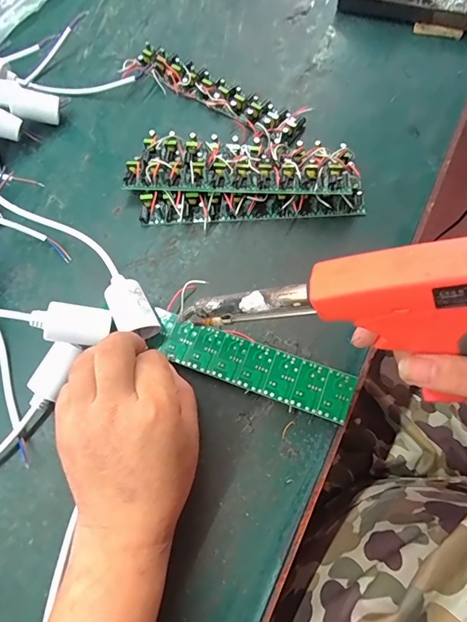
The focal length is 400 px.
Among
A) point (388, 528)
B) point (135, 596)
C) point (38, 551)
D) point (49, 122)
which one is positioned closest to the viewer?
point (135, 596)

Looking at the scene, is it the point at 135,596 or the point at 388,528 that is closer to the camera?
the point at 135,596

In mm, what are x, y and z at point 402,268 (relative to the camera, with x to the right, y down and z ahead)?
(81, -21, 193)

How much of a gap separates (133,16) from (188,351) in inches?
16.92

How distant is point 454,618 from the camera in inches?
9.18

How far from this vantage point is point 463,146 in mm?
1353

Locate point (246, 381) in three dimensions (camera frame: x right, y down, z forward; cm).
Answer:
(1.0, 5.3, 29.9)

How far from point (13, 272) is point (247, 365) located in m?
0.23

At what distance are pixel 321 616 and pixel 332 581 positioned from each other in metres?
0.03

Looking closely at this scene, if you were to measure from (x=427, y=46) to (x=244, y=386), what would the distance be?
431 millimetres

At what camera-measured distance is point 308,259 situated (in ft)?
1.16

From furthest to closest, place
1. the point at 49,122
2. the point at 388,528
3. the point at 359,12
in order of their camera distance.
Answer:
1. the point at 359,12
2. the point at 49,122
3. the point at 388,528

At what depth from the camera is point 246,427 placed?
301 mm

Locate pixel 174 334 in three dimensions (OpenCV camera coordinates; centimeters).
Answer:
(-4.7, 1.8, 31.5)

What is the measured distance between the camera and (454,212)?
143.5 centimetres

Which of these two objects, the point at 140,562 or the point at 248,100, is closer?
the point at 140,562

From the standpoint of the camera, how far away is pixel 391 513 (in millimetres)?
325

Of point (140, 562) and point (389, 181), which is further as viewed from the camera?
point (389, 181)

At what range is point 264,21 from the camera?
1.552 ft

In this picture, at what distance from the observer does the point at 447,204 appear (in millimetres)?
1430

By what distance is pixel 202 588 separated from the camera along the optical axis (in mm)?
265

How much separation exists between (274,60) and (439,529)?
46.9cm

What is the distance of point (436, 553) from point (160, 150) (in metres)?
0.39
